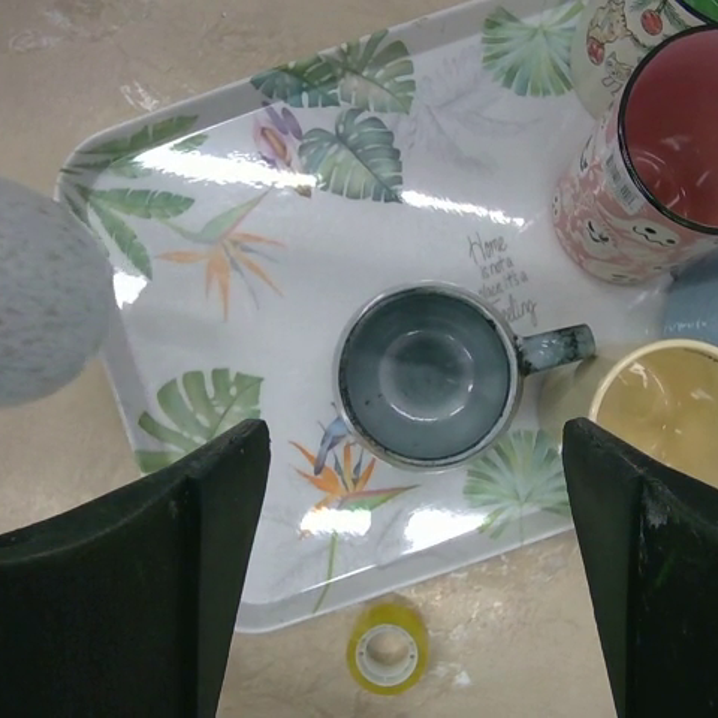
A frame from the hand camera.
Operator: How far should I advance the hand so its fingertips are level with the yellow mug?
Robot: 4.0 inches.
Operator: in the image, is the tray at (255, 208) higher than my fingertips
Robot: Yes.
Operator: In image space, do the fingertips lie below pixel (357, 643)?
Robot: No.
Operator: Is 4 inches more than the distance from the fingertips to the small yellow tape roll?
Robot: No.
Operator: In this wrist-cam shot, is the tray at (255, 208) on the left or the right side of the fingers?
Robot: Left.
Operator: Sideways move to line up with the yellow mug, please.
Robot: 5.6 inches right.
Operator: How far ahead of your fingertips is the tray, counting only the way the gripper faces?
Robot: 8.4 inches.
